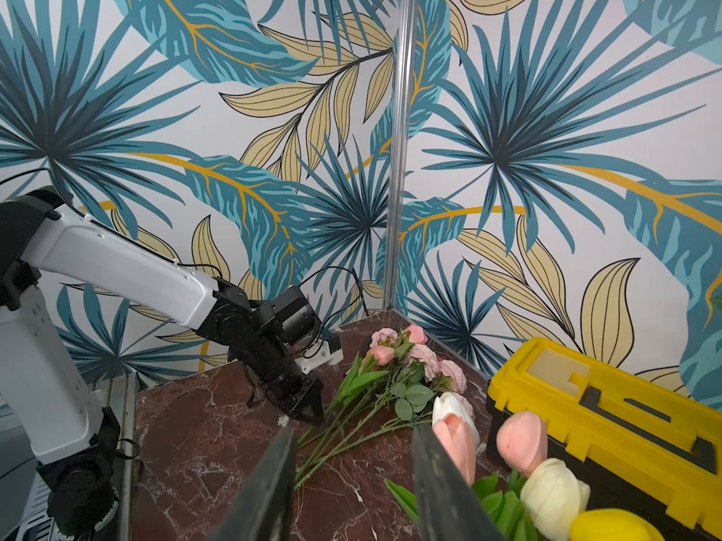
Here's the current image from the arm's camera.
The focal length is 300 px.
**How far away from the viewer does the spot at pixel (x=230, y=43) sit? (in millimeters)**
593 millimeters.

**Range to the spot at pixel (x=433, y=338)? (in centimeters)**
89.9 centimeters.

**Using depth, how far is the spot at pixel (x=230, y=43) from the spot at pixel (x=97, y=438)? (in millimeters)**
663 millimeters.

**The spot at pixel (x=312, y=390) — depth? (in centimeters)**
48.2 centimeters.

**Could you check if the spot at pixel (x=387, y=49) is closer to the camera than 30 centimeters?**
No.

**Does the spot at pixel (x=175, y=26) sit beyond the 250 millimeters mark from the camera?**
Yes.

